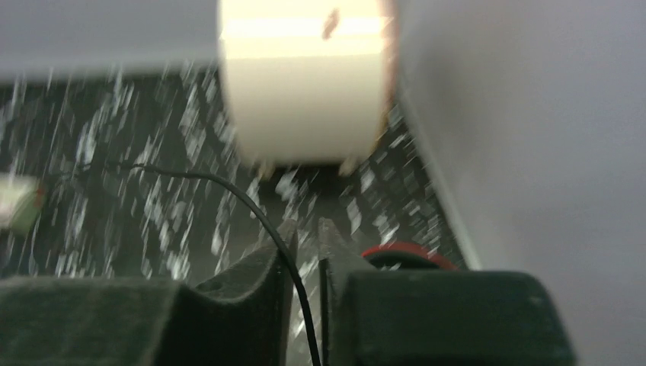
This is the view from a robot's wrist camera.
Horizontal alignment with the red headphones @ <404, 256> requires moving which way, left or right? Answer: right
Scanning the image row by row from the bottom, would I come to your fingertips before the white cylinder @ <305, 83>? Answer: yes
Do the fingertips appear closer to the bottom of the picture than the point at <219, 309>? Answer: no
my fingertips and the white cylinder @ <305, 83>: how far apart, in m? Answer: about 0.213 meters
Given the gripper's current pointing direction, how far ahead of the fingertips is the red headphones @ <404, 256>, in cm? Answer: about 12.3 centimeters
